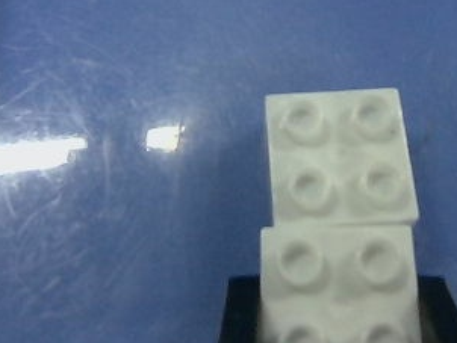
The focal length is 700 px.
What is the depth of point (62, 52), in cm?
19.0
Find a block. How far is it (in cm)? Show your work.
Location: (339, 310)
Edges: (261, 309), (416, 305)
Apparent size = √((416 - 261)² + (309 - 305)²) = 155 px
Physical size ≈ 3.1 cm
Depth = focal length · physical size / apparent size = 700 · 3.1 / 155 = 14.0 cm
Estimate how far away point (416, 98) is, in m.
0.19
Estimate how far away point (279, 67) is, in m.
0.19
